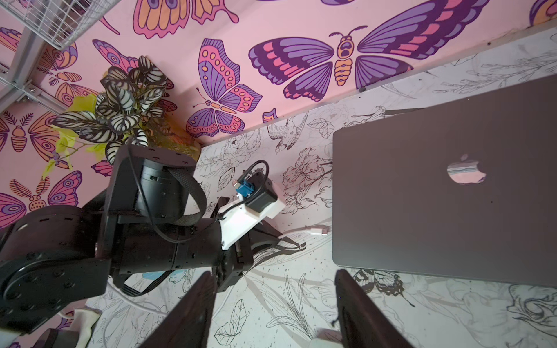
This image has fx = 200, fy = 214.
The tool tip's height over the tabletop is 19.4 centimetres.
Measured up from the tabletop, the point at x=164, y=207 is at 19.1 centimetres.
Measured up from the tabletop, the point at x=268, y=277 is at 0.0 centimetres.
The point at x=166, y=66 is 21.1 centimetres above the tabletop.
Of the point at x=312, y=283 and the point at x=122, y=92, the point at x=312, y=283 is lower.
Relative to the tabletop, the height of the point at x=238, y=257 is 9.6 centimetres.
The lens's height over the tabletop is 28.6 centimetres.
